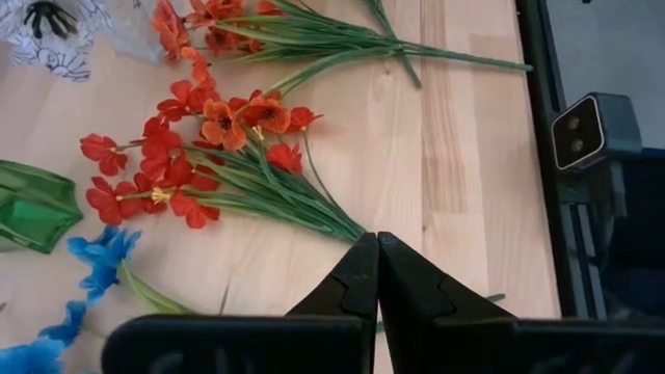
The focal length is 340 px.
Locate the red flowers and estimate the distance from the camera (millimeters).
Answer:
[197, 156], 247 millimeters

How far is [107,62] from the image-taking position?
30.8cm

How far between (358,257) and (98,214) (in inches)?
9.88

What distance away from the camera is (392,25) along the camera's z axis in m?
0.321

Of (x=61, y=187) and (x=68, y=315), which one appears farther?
(x=61, y=187)

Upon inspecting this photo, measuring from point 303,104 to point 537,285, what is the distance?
0.737 feet

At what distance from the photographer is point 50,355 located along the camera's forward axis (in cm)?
19.7

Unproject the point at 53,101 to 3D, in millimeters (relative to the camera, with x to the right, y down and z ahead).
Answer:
(-247, -78, 292)

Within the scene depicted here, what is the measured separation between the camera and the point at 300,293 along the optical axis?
229 mm

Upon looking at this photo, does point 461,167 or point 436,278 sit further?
point 461,167

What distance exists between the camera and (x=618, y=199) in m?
0.213

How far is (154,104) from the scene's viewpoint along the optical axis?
0.290m

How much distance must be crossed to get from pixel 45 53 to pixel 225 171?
22.9 centimetres

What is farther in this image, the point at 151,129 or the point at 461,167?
the point at 461,167

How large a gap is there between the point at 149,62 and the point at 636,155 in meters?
0.387

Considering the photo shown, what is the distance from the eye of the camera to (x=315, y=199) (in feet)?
0.798

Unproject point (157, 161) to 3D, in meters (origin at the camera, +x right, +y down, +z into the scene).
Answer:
(-0.122, -0.020, 0.230)

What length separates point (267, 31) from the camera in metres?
0.285
